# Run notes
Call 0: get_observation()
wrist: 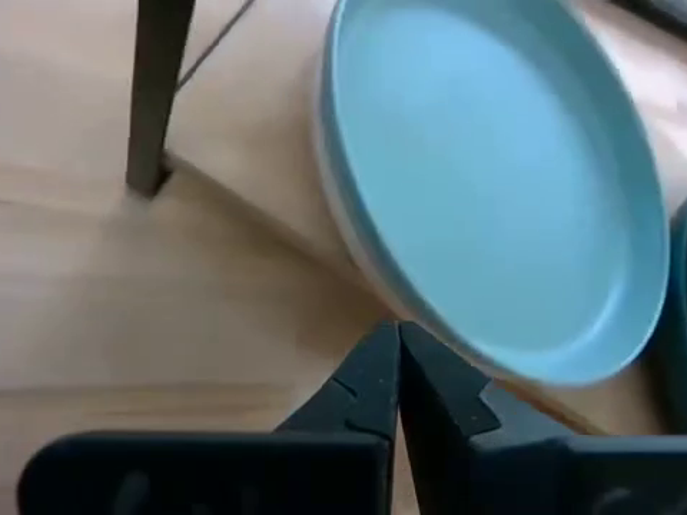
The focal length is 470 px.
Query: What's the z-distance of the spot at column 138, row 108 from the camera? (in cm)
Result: 12.9 centimetres
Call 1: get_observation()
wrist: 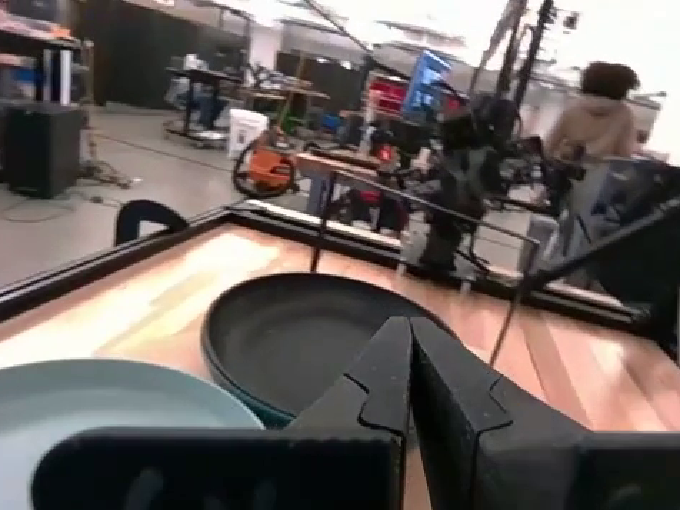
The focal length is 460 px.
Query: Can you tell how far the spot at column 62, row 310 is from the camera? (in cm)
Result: 45.0 centimetres
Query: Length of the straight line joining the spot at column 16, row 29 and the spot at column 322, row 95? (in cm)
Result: 246.7 centimetres
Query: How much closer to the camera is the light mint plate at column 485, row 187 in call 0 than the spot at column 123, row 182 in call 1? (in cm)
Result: 352.7 centimetres
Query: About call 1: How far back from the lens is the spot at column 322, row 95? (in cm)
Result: 469.9 centimetres
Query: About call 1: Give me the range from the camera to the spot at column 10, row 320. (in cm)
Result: 42.1 centimetres
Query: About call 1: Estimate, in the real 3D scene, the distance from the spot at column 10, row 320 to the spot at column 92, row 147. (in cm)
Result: 417.6 centimetres
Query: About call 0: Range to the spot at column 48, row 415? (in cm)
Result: 15.9 centimetres
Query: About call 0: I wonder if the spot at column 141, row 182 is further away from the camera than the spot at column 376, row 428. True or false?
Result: True
